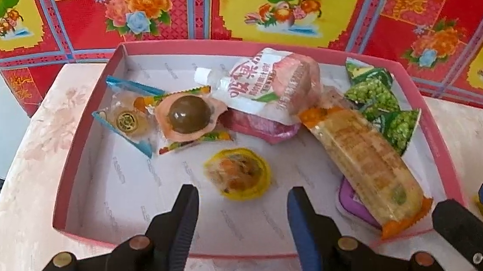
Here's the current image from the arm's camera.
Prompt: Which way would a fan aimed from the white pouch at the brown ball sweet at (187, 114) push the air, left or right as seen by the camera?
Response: left

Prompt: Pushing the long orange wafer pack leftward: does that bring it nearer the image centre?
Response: yes

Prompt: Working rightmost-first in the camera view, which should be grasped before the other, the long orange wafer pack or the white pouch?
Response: the long orange wafer pack

